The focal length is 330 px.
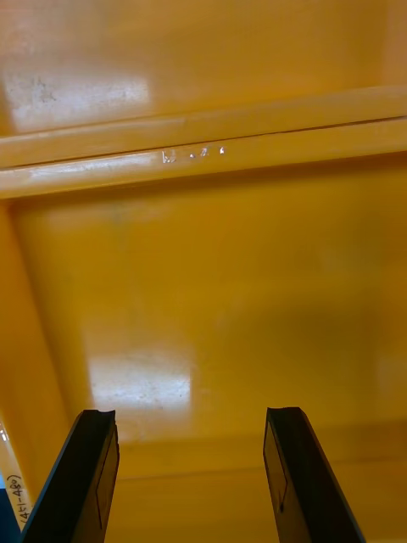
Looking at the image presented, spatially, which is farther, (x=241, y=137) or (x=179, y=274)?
(x=179, y=274)

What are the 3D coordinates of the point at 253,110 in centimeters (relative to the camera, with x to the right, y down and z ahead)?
(2.8, -7.4, 16.1)

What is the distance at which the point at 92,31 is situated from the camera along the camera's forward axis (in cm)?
20.9

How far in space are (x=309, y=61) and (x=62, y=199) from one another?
0.624 ft

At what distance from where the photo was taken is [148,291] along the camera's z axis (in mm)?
259

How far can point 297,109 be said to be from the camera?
0.524 feet

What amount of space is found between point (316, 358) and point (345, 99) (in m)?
0.196

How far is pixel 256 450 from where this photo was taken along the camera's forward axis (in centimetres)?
30.3

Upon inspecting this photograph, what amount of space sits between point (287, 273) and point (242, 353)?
76 mm

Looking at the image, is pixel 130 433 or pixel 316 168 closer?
pixel 316 168

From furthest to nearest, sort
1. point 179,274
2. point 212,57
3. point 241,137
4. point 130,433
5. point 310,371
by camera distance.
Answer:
1. point 130,433
2. point 310,371
3. point 179,274
4. point 212,57
5. point 241,137

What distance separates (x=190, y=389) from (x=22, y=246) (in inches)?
7.03

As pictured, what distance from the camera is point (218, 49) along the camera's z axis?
21.0 cm

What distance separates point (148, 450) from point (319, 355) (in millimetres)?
179

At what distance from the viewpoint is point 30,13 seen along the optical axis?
8.14 inches

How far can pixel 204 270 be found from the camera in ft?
0.828

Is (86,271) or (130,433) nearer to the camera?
(86,271)

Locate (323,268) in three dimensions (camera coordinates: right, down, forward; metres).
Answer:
(0.096, 0.004, 0.250)

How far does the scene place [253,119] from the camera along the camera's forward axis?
0.162 m

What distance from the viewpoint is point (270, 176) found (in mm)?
231

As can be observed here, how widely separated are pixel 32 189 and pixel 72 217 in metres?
0.070

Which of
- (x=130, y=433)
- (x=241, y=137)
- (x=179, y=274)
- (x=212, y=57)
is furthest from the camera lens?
(x=130, y=433)

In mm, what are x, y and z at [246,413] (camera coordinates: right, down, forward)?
(45, 132, 291)
